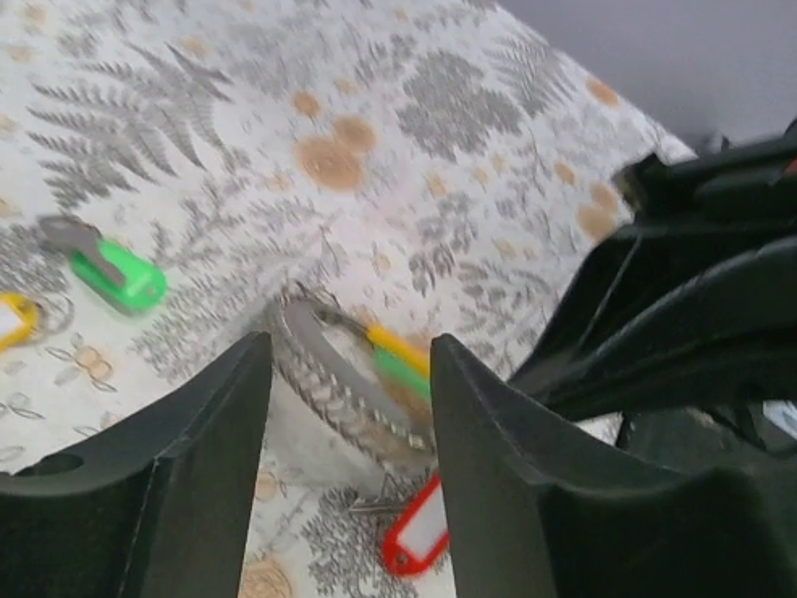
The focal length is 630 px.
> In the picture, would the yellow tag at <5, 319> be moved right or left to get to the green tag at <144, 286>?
right
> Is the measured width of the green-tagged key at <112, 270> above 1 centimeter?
yes
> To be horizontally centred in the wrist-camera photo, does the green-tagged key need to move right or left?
right
